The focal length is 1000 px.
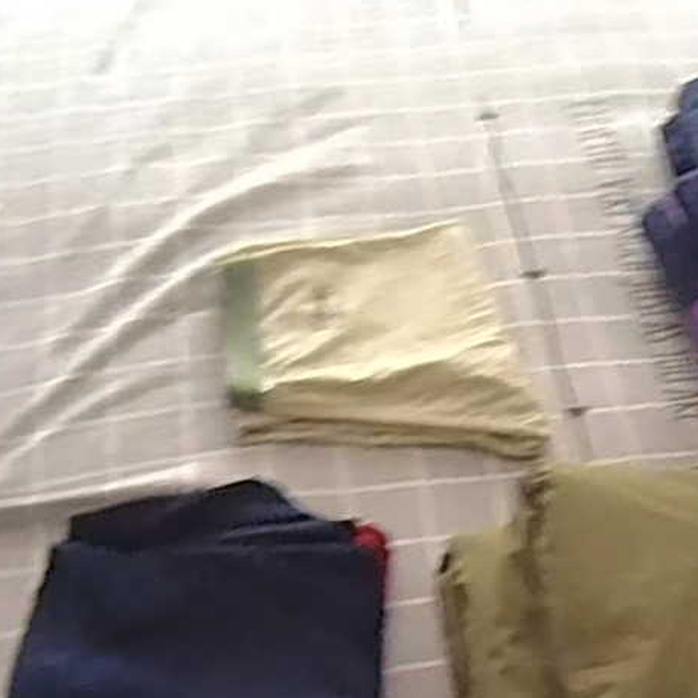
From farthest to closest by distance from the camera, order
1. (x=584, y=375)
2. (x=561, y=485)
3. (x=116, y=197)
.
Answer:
1. (x=116, y=197)
2. (x=584, y=375)
3. (x=561, y=485)

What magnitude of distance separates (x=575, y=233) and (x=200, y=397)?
374 millimetres

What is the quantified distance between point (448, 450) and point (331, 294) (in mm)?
173

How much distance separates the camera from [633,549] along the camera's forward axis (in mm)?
554

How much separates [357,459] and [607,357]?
23.2cm

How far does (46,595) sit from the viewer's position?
613 millimetres

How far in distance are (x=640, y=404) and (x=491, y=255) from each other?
191 mm

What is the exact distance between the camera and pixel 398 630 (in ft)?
2.242

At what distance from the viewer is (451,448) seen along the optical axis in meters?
0.774

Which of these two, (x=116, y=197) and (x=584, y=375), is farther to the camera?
(x=116, y=197)

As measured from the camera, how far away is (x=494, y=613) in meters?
0.595

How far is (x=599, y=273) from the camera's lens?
89.7 cm

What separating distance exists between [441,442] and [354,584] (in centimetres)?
17.8

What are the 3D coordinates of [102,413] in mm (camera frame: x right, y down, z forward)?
(-193, 53, 802)

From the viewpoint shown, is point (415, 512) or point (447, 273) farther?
point (447, 273)

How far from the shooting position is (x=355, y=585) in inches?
24.89

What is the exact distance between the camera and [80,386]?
0.818 meters

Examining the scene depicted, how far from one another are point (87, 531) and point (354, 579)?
0.177 meters

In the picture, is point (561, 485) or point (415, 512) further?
point (415, 512)

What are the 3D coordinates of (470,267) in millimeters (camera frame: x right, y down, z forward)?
(107, -70, 886)

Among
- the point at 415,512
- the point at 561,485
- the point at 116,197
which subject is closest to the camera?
the point at 561,485

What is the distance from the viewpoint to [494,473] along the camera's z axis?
2.494 feet

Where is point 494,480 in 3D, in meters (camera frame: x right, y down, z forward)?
(0.112, 0.101, 0.756)
